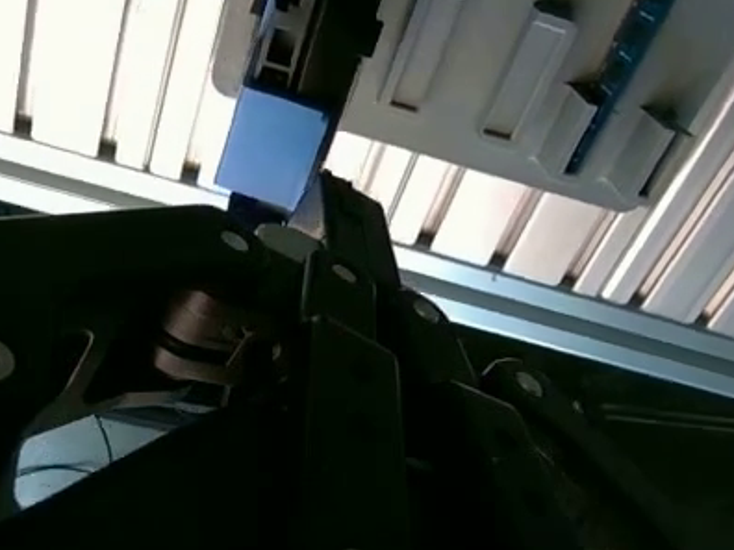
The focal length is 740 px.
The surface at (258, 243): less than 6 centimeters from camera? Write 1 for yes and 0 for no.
0
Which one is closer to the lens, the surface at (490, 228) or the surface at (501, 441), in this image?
That would be the surface at (501, 441).
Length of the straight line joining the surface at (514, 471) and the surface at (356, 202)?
~7.9 centimeters
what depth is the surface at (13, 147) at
It's roughly 32.6 centimeters from the lens.
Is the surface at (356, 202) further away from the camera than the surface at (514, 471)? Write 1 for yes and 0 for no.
1
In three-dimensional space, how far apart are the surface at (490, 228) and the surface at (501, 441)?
27.9 centimeters
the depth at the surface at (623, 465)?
The camera is 11.0 centimeters from the surface at (623, 465).
